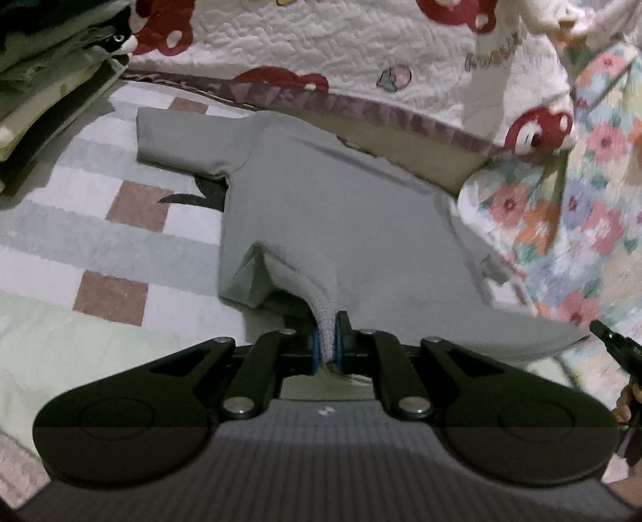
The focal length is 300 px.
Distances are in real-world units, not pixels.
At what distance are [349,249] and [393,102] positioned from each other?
39.0 cm

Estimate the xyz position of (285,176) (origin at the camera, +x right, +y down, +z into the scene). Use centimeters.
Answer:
(-6.1, -10.6, 44.1)

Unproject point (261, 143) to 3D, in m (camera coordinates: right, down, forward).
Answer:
(-0.105, -0.171, 0.467)

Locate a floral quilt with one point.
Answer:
(582, 201)

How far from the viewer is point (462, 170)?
2.485 feet

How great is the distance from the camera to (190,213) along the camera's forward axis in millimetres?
315

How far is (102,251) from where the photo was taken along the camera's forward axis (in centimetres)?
22.7

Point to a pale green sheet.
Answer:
(60, 341)

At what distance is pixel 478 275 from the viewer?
1.806 ft

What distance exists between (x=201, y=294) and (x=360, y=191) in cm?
35.2

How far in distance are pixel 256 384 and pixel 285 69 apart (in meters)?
0.59

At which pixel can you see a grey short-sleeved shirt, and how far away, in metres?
[341,209], 0.459 metres

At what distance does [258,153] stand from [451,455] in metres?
0.46

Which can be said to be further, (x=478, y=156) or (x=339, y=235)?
(x=478, y=156)

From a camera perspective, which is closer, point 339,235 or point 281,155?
point 339,235

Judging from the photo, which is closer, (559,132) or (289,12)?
(289,12)

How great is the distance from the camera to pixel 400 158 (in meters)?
0.71

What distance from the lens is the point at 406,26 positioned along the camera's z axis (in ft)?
1.53

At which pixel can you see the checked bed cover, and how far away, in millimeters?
(100, 245), 229 millimeters

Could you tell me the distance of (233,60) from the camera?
477 mm

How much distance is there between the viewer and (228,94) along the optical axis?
527 mm
